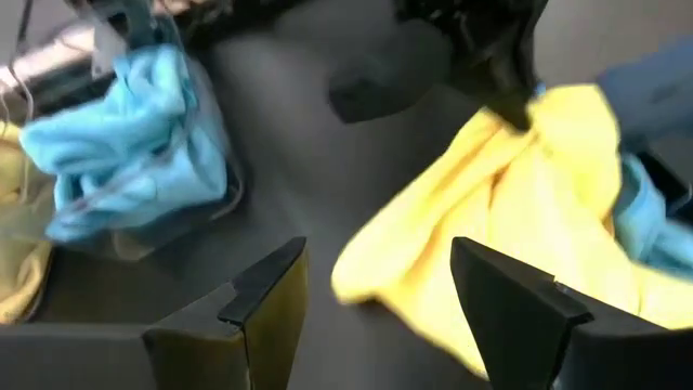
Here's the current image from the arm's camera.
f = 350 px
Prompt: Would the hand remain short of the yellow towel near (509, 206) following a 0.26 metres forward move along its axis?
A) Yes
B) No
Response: B

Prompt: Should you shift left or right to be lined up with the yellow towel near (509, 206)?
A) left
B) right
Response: B

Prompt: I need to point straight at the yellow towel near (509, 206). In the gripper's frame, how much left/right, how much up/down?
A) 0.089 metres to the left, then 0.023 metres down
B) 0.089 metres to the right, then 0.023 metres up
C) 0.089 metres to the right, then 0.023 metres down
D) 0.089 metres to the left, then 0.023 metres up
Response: C

